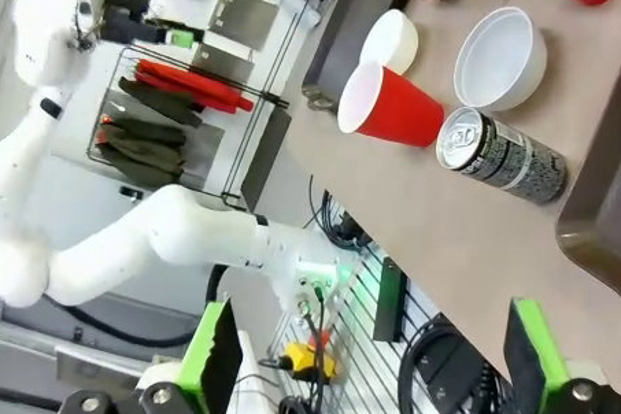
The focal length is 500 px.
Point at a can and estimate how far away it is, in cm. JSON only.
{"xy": [477, 147], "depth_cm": 36.7}
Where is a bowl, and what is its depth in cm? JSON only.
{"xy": [502, 58], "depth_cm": 52.9}
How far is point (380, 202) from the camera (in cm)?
68.9
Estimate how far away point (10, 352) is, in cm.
284.6
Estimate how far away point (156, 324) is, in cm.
442.9
